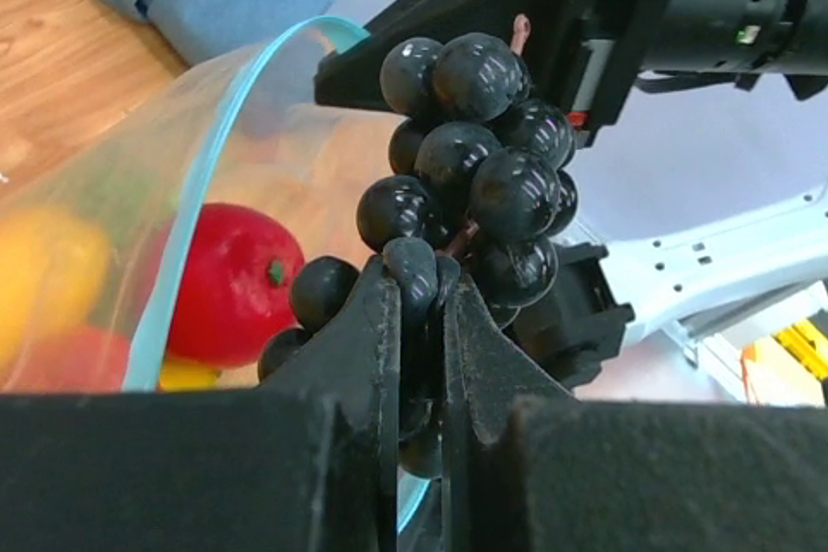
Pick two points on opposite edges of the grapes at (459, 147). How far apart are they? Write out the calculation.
Real size ≈ 1.7 cm
Endpoints: (435, 187), (475, 123)
Size in pixels = √((475 - 435)² + (187 - 123)²) = 75 px
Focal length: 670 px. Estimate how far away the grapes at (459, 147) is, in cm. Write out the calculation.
Distance from the camera = focal length × real size / size in pixels = 670 × 1.7 / 75 = 15.2 cm
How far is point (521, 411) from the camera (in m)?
0.035
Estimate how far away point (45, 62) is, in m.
0.460
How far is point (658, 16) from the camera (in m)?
0.198
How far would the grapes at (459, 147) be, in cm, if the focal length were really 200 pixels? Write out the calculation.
Distance from the camera = focal length × real size / size in pixels = 200 × 1.7 / 75 = 4.5 cm
